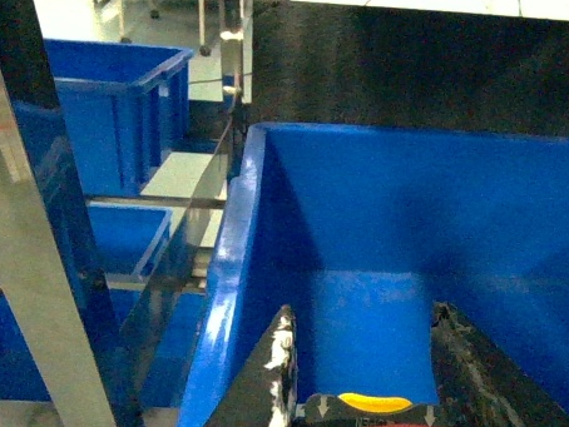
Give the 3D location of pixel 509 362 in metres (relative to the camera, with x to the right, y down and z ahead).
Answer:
(0.036, 0.024, 0.078)

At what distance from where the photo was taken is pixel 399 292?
52.2 cm

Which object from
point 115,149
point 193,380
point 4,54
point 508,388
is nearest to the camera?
point 508,388

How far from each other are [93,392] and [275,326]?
26.7cm

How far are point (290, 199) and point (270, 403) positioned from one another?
0.431 metres

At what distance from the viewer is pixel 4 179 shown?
217mm

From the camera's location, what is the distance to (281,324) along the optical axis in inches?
3.49

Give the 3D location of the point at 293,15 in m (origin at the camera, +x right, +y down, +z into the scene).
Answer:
(0.008, -0.173, 0.440)

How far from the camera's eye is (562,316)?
1.634 feet

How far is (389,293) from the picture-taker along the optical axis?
0.520 metres

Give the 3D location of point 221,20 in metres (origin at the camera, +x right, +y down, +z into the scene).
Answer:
(-0.106, -0.326, 0.858)

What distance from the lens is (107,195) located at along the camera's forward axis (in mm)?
747

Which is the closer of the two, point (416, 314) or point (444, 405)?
point (444, 405)

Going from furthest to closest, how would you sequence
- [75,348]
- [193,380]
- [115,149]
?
[115,149], [75,348], [193,380]

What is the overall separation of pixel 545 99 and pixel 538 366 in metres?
0.250

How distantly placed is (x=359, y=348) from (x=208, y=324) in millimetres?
244

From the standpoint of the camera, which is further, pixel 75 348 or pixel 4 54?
pixel 75 348

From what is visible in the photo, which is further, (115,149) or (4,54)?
(115,149)

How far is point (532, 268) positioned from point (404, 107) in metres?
0.238

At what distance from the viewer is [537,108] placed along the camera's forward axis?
466 millimetres

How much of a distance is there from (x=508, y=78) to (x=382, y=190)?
15.7cm

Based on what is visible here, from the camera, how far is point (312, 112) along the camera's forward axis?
478mm

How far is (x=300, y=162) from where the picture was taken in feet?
1.576
